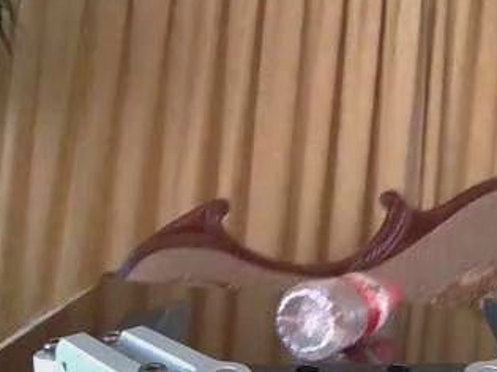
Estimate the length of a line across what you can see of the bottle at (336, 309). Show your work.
Real size ≈ 6.2 cm
Endpoints: (332, 278), (343, 352)
Apparent size = √((343 − 332)² + (352 − 278)²) = 75 px
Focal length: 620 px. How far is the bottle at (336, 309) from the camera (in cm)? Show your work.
Depth = focal length × real size ÷ apparent size = 620 × 6.2 ÷ 75 = 51.3 cm
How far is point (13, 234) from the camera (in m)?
2.381
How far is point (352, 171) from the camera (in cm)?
253.1
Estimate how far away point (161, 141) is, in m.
2.487
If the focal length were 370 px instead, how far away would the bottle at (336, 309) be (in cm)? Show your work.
Depth = focal length × real size ÷ apparent size = 370 × 6.2 ÷ 75 = 30.6 cm
